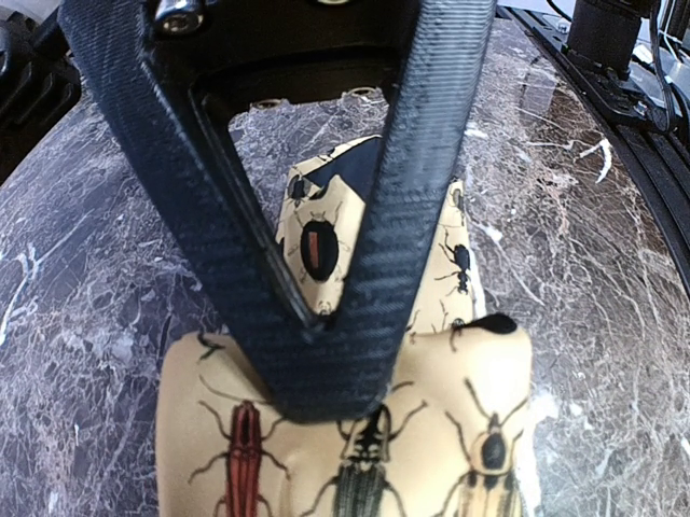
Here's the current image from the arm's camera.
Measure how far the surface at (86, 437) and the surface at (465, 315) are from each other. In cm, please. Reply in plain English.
A string stretched from the surface at (86, 437) to the surface at (465, 315) would measure 14.5 centimeters.
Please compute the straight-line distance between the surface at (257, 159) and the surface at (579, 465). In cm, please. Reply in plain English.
A straight line from the surface at (257, 159) to the surface at (579, 465) would be 19.6 centimeters long.
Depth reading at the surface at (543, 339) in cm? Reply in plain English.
In camera coordinates, the surface at (543, 339) has a depth of 11.6 centimeters.
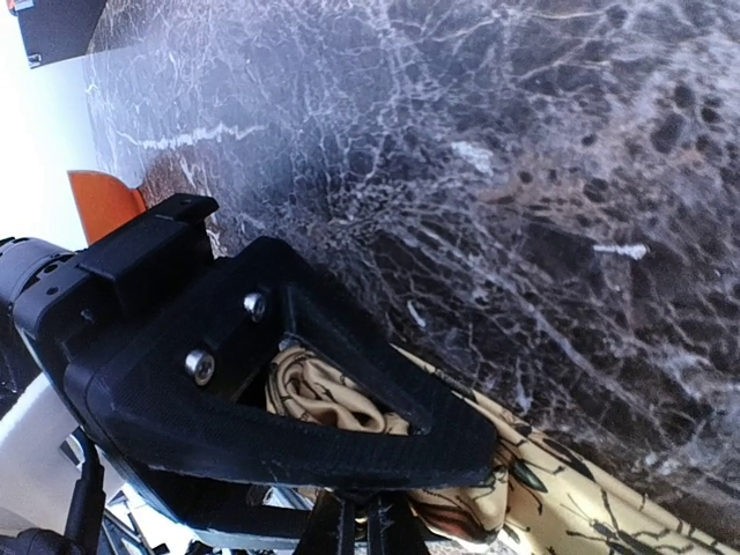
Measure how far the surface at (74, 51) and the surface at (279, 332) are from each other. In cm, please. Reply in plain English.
A string stretched from the surface at (74, 51) to the surface at (279, 332) would measure 48.7 centimeters.
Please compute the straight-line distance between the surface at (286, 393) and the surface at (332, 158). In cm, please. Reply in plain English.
A straight line from the surface at (286, 393) to the surface at (332, 158) would be 6.2 centimeters long.
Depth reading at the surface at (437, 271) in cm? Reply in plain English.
In camera coordinates, the surface at (437, 271) has a depth of 8.1 centimeters.
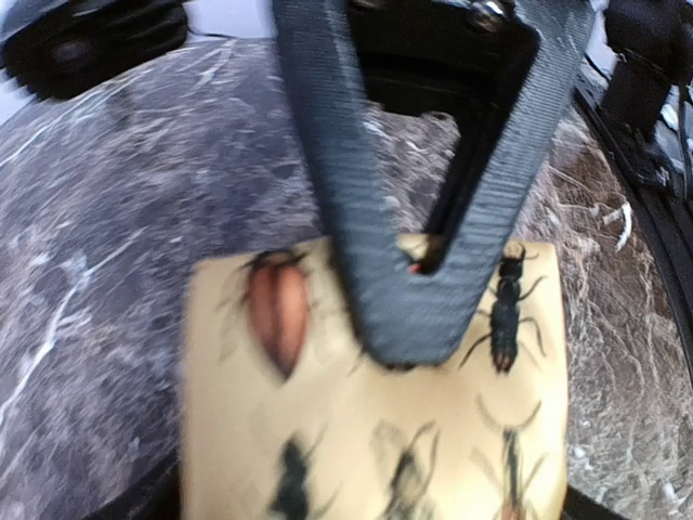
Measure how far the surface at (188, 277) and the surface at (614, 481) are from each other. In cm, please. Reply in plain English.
A string stretched from the surface at (188, 277) to the surface at (614, 481) would measure 21.4 centimeters.
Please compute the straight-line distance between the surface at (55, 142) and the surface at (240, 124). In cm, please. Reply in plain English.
A straight line from the surface at (55, 142) to the surface at (240, 124) would be 20.3 centimeters long.
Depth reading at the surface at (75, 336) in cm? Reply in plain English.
In camera coordinates, the surface at (75, 336) has a depth of 15.0 centimeters.
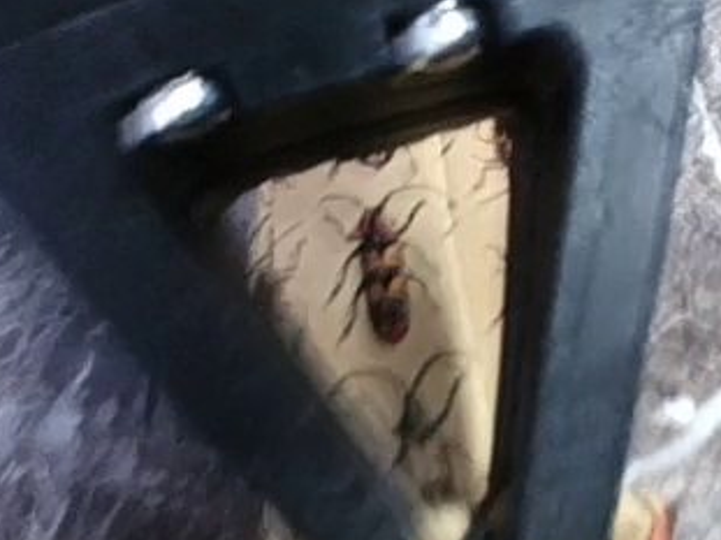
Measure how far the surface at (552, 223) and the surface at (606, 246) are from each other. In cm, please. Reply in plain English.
A string stretched from the surface at (552, 223) to the surface at (606, 246) would measure 0.5 centimeters.
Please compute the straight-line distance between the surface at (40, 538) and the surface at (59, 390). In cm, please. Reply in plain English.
A straight line from the surface at (40, 538) to the surface at (59, 390) would be 3.1 centimeters long.
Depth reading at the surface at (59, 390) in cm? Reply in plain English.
In camera coordinates, the surface at (59, 390) has a depth of 14.5 centimeters.
